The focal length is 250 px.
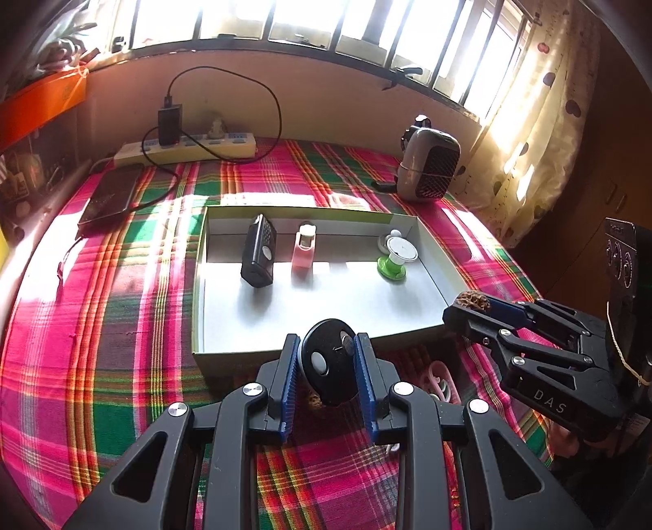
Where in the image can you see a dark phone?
(108, 196)

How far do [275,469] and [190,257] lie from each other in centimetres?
18.9

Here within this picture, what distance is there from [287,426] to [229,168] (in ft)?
1.224

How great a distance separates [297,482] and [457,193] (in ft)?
2.920

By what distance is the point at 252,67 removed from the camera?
34.2 cm

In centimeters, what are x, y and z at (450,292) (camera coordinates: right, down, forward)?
(13.3, 1.7, 24.6)

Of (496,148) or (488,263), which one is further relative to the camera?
(496,148)

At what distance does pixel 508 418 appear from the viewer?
0.550ft

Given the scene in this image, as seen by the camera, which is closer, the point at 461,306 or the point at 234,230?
the point at 461,306

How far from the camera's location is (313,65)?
1.222 ft

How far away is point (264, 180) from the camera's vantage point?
0.335m

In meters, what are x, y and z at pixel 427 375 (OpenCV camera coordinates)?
(0.079, 0.076, 0.173)

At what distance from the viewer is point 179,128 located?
315 mm

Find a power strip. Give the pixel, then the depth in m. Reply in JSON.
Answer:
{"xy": [183, 149], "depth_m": 0.318}

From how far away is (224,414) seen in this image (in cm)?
6.5

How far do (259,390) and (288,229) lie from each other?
7.83 inches

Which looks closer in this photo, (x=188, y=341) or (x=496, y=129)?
(x=188, y=341)

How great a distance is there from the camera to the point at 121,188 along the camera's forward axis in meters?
0.234

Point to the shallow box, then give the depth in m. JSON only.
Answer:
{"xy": [261, 354], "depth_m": 0.135}

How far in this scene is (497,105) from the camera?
50.7cm

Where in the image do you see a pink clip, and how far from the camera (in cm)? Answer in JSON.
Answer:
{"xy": [303, 247], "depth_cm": 22.9}
